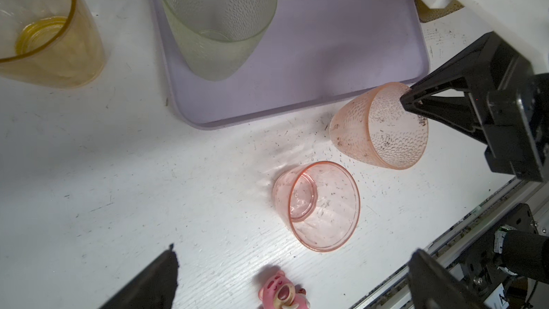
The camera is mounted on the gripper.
**Question:** If you scatter-plot the objects' pixel coordinates on matplotlib's default y-up axes without inverting them, which of the small frosted tumbler at (315, 192) or the amber-yellow tumbler at (30, 38) is plotted higher?
**Answer:** the small frosted tumbler

**Question:** True or false: from the camera, it is false that the amber-yellow tumbler at (30, 38) is left of the small frosted tumbler at (315, 192)?
**Answer:** false

**Question:** To place a cup beside the amber-yellow tumbler at (30, 38) on the side away from the small frosted tumbler at (315, 192), should it go left or right of the amber-yellow tumbler at (30, 38) in the image?
**Answer:** left

